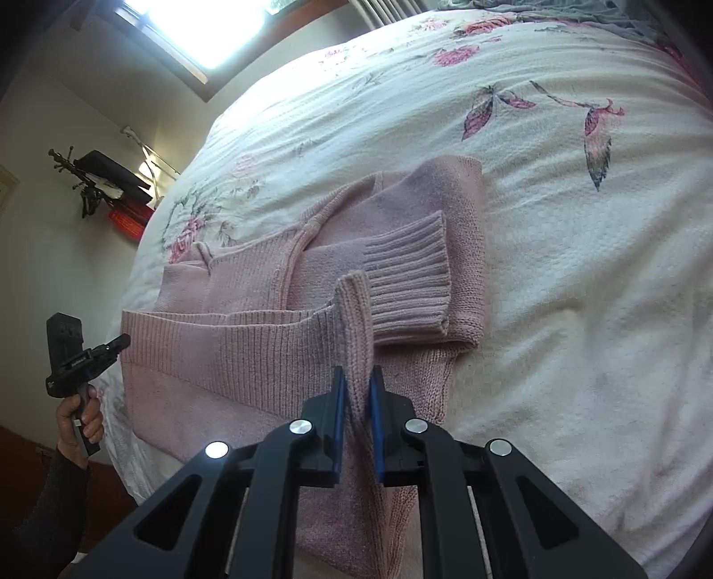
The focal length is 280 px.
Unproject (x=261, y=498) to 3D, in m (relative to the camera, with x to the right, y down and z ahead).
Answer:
(-0.023, 0.046, 0.050)

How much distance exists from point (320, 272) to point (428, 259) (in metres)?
0.11

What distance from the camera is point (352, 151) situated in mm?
299

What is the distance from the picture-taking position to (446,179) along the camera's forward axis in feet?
0.60

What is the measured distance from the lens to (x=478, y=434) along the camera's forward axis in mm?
133

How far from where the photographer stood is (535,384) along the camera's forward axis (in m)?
0.13

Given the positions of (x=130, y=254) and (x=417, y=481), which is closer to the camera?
(x=417, y=481)

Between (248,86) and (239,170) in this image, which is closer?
(239,170)

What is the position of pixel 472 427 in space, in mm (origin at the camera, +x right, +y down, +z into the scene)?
(66, 71, 136)

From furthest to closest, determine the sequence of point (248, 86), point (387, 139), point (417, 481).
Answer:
1. point (248, 86)
2. point (387, 139)
3. point (417, 481)

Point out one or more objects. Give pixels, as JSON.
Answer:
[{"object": "sweater", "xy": [267, 347]}]

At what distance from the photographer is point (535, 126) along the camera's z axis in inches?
6.51

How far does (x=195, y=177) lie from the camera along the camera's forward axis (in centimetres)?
57.7

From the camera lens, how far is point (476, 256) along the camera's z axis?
0.540 feet

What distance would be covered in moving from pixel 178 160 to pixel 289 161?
8.743ft

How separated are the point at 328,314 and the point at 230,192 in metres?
0.41

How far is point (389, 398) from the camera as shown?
0.325 feet

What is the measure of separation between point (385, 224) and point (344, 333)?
0.414 ft
